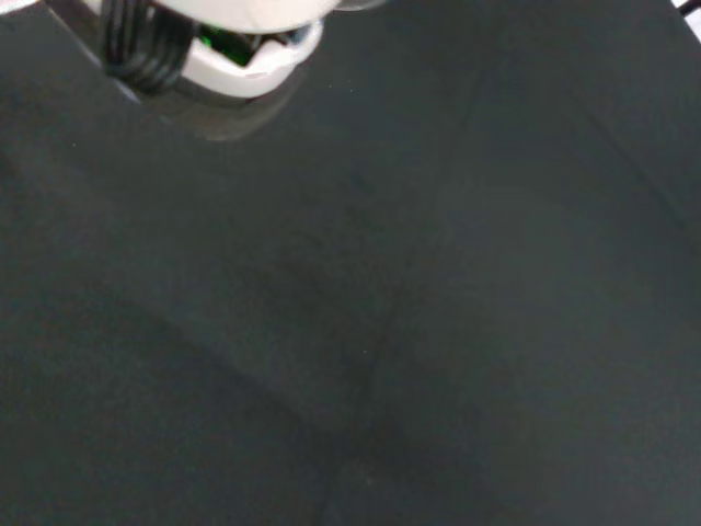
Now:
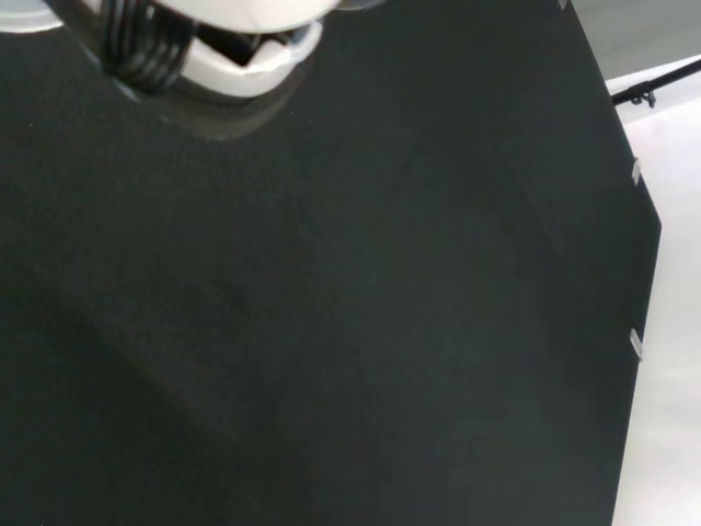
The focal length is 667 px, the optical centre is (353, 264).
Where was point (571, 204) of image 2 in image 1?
[654, 125]
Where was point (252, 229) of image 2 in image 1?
[311, 207]
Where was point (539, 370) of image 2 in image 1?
[652, 305]
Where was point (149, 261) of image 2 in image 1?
[214, 254]
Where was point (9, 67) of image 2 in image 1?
[43, 91]
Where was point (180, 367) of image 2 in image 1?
[264, 353]
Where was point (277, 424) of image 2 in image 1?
[374, 397]
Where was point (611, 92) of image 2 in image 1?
[676, 3]
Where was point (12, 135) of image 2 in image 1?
[59, 155]
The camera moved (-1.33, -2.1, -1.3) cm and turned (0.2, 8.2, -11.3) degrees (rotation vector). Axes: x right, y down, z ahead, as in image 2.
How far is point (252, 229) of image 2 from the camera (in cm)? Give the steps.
Same point in image 1: (311, 207)
Lens distortion: small
Without the rotation = (311, 207) rotated by (-0.2, -8.2, 11.3) degrees = (226, 192)
Parallax in y = 192 - 229 = -37 px
Pixels from centre = 192 - 264 = -72 px
Depth = (focal length * move down - pixels from centre * move ahead) / parallax = (667 * (-2.1) - (-72) * (-1.3)) / (-37) = (-1400.7 - 93.6) / (-37) = -1494.3 / (-37) = 40.4 cm
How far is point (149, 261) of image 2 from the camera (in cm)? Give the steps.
Same point in image 1: (214, 254)
Lens distortion: small
Without the rotation = (214, 254) rotated by (-0.2, -8.2, 11.3) degrees = (116, 218)
Parallax in y = 218 - 261 = -43 px
Pixels from centre = 218 - 264 = -46 px
Depth = (focal length * move down - pixels from centre * move ahead) / parallax = (667 * (-2.1) - (-46) * (-1.3)) / (-43) = (-1400.7 - 59.8) / (-43) = -1460.5 / (-43) = 34.0 cm
